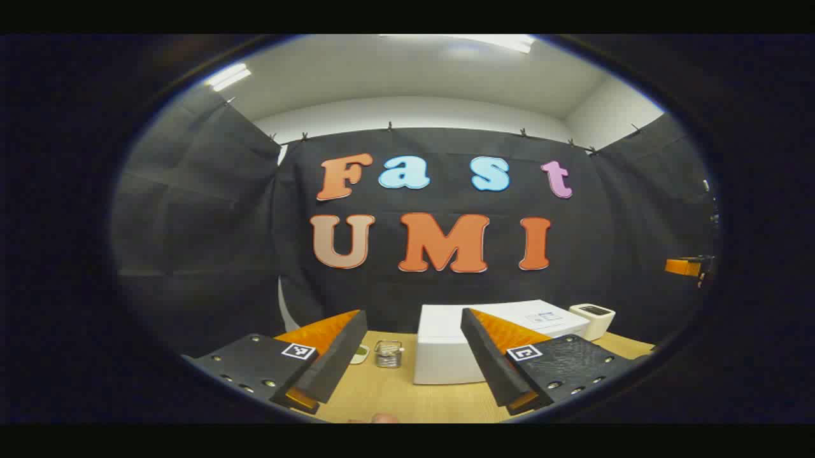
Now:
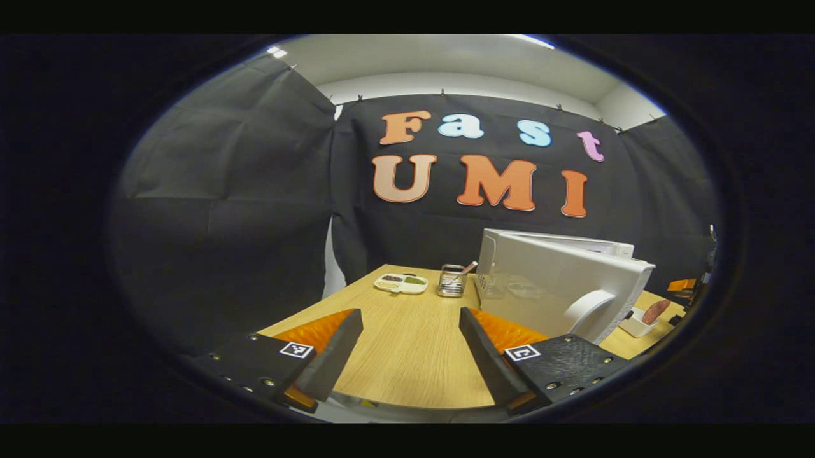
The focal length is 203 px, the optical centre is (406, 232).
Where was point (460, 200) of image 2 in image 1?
[401, 266]
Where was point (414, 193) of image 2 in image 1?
[354, 258]
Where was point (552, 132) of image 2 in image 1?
[512, 169]
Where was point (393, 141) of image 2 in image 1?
[330, 197]
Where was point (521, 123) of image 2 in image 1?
[474, 162]
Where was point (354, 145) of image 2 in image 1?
[295, 198]
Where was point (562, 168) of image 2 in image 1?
[521, 215]
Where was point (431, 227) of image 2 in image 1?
[373, 295]
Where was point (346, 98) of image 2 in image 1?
[289, 137]
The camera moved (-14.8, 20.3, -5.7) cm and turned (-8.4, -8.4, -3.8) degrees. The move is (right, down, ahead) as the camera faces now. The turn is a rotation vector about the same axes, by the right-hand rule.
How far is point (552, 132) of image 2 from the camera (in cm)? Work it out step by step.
Same point in image 1: (512, 169)
Lens distortion: too large to triangulate
Depth by eye: about 78.1 cm
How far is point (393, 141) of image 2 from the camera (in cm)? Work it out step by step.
Same point in image 1: (330, 197)
Lens distortion: too large to triangulate
Depth by eye: about 104.0 cm
